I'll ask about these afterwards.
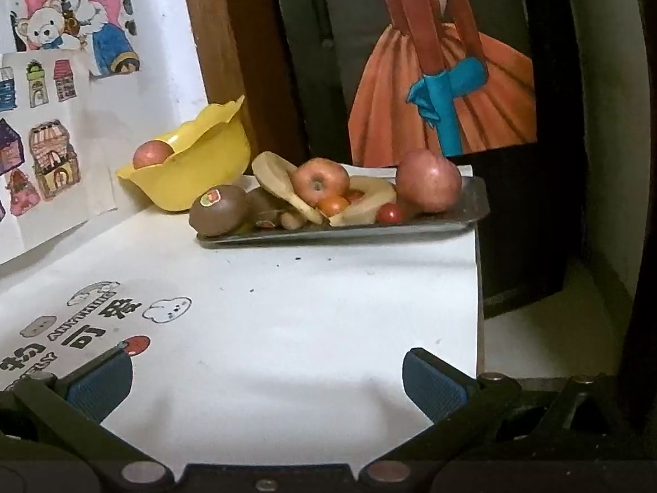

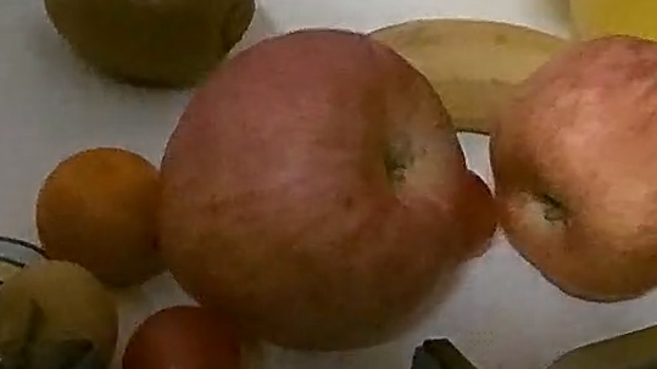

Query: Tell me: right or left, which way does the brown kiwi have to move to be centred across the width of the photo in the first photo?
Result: Right.
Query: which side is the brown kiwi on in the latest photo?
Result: Left.
